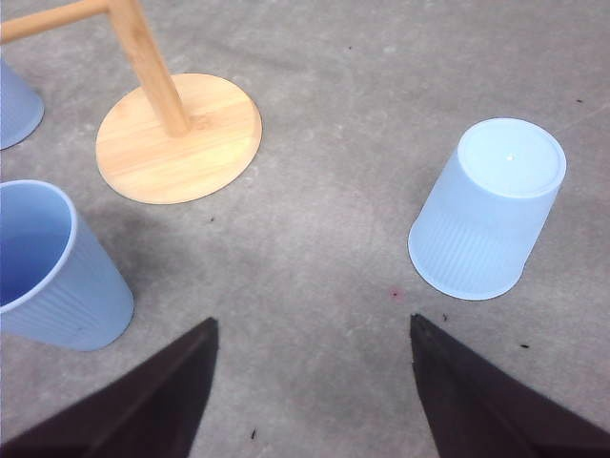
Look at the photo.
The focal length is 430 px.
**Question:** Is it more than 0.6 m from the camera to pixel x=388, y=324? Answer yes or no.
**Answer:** No.

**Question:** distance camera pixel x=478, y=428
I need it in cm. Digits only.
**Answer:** 8.3

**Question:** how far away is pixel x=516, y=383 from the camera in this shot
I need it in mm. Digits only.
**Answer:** 87

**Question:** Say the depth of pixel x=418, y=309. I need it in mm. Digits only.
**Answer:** 307

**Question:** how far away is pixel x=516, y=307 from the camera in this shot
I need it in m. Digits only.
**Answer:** 0.303

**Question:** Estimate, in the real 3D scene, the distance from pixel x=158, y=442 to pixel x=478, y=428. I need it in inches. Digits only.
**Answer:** 2.5

